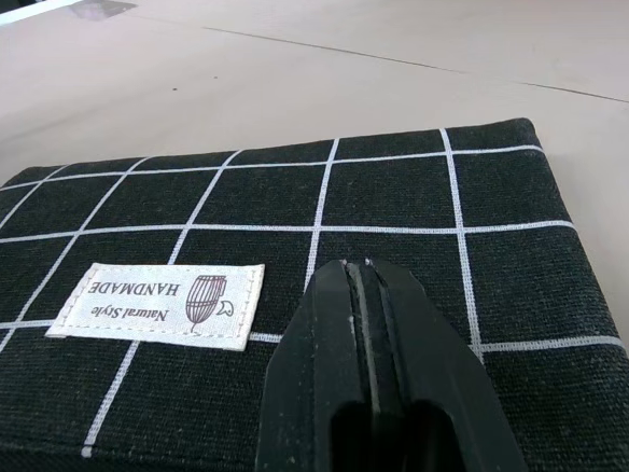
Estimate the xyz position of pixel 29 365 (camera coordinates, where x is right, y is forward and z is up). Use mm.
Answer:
(-75, 111, -34)

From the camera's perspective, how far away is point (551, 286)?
0.103 meters

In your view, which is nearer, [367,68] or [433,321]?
[433,321]

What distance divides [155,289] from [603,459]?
0.369ft

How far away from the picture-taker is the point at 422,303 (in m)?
0.073

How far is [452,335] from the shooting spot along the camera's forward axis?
0.223 feet

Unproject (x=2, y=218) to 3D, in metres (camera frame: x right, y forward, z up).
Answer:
(-0.129, 0.174, 0.007)

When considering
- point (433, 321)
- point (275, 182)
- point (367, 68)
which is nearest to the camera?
point (433, 321)

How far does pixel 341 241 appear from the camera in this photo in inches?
5.05

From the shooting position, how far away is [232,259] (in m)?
0.130

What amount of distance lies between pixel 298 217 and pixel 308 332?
0.242ft

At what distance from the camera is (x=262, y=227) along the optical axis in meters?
0.138

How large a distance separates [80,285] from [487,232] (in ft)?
0.406

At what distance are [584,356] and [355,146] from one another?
10.7 centimetres

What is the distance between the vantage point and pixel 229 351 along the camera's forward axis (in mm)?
104

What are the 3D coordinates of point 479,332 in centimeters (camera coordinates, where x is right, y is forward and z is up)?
(3.8, 9.7, -2.2)

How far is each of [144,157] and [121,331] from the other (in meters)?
0.102

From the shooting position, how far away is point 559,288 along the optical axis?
0.102 metres

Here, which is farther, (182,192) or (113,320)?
(182,192)

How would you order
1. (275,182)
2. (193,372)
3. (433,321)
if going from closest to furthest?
(433,321)
(193,372)
(275,182)

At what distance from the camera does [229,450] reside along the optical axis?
86mm

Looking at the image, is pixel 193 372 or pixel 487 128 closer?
pixel 193 372

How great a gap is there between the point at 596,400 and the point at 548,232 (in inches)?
1.92
